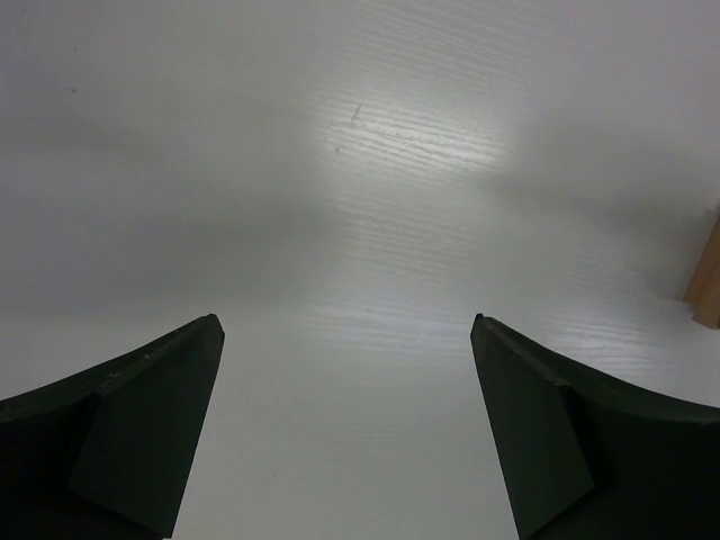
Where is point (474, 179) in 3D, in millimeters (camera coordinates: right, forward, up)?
(61, 245, 51)

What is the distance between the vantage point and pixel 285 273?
238 mm

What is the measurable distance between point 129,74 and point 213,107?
1.41 inches

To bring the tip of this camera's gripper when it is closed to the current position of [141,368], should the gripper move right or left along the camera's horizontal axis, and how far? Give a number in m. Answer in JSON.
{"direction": "left", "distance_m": 0.042}

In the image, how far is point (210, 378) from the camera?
0.14m

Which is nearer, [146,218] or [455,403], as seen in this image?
[146,218]

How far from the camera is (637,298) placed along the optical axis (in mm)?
307

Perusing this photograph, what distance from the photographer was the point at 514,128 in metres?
0.24

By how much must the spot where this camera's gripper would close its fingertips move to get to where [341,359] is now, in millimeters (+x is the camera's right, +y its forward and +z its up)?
(-7, 117, -35)

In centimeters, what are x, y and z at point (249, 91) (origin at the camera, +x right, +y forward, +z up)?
(-5.3, 20.2, 8.3)

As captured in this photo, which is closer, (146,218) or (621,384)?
(621,384)

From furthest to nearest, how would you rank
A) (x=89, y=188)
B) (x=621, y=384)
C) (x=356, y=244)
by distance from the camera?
(x=356, y=244) → (x=89, y=188) → (x=621, y=384)

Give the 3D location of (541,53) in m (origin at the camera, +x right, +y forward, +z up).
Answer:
(0.093, 0.228, 0.113)

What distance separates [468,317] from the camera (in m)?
0.28

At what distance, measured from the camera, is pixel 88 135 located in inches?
7.61

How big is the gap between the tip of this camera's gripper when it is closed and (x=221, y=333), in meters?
0.04

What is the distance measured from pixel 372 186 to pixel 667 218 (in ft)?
0.67

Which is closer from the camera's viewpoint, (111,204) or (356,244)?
(111,204)

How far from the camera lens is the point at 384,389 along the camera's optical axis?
0.28 meters

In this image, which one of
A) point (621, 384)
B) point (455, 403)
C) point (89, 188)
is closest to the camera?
point (621, 384)

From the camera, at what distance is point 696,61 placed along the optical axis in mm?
252

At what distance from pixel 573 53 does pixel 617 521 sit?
236 mm

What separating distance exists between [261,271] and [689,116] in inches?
10.61

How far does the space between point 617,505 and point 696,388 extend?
378 mm

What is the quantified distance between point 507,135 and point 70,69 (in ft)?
0.69

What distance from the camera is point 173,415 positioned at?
0.11 meters

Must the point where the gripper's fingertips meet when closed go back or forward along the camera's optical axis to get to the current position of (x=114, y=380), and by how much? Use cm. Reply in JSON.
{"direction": "back", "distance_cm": 6.0}
